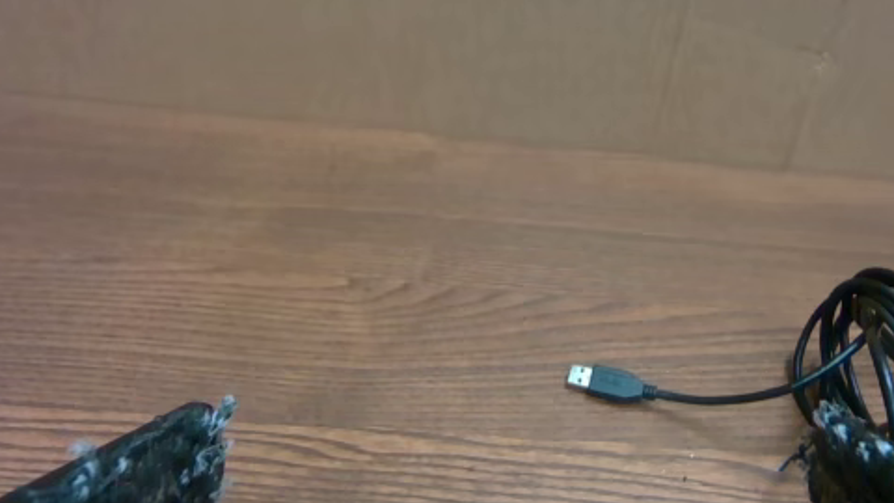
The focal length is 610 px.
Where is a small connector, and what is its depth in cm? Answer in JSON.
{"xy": [611, 384], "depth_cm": 32.9}
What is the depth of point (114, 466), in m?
0.071
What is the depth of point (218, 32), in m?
0.565
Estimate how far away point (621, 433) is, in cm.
31.1
